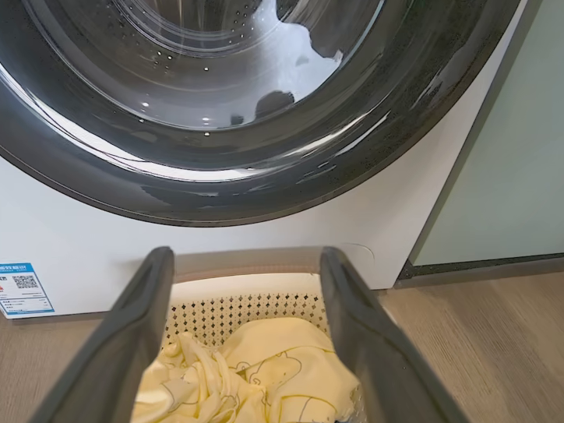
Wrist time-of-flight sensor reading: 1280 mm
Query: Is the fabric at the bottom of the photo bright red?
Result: No, the fabric is pale yellow.
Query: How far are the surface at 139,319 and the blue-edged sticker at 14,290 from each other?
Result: Approx. 0.521 m.
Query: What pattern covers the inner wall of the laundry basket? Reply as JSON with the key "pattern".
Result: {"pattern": "rows of small holes"}
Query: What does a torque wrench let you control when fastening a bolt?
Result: How tightly the bolt is turned.
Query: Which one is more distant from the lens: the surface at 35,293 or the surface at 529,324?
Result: The surface at 529,324.
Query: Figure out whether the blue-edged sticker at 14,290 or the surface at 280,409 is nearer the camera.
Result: The surface at 280,409.
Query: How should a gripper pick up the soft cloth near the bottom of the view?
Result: Pinch a loose fold and lift slowly.
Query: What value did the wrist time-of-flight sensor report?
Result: The wrist time-of-flight sensor reported 1280 mm.
